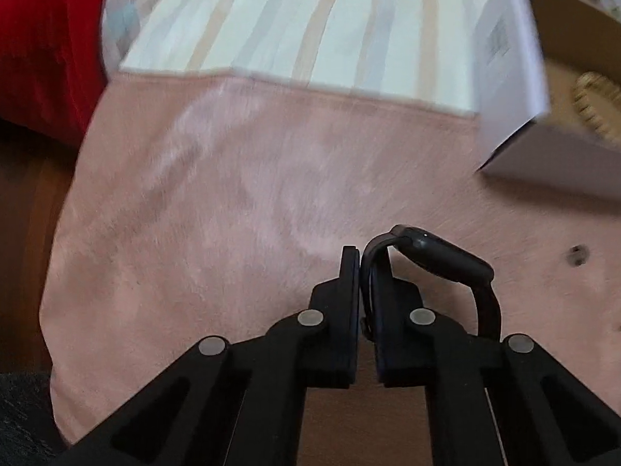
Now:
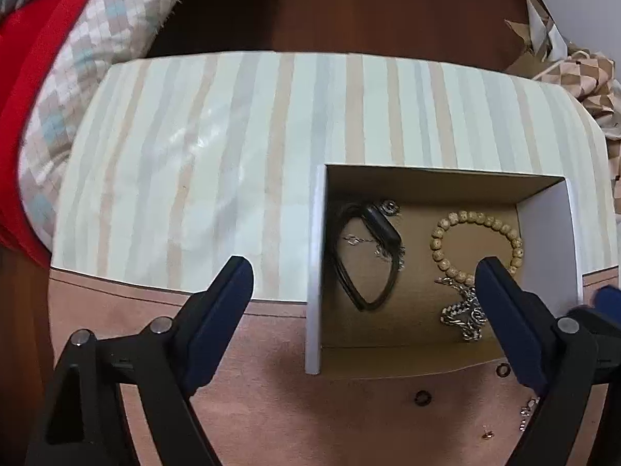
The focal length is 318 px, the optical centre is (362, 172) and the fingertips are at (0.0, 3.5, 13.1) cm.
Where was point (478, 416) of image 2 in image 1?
[618, 301]
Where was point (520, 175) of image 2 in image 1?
out of view
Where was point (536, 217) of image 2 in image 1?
out of view
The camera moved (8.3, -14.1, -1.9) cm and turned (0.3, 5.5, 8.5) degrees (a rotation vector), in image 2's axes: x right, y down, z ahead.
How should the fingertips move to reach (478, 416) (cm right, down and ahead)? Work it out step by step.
In image 1: (618, 301)
Lens distortion: too large to triangulate
Estimated depth ≈ 19.4 cm
Right of the camera ≈ 9.8 cm
Down from the camera ≈ 20.4 cm
From the fingertips = (right, down, depth) − fingertips = (9.8, 20.4, 19.4) − (0.0, 3.5, 13.1) = (9.8, 16.9, 6.3) cm
Between the fingers? no
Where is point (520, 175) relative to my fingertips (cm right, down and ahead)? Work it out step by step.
In image 1: out of view, so can't triangulate
Estimated depth ≈ 19.6 cm
Right of the camera ≈ 10.7 cm
Down from the camera ≈ 0.2 cm
From the fingertips = (right, down, depth) − fingertips = (10.7, 0.2, 19.6) − (0.0, 3.5, 13.1) = (10.7, -3.3, 6.5) cm
Between the fingers? no
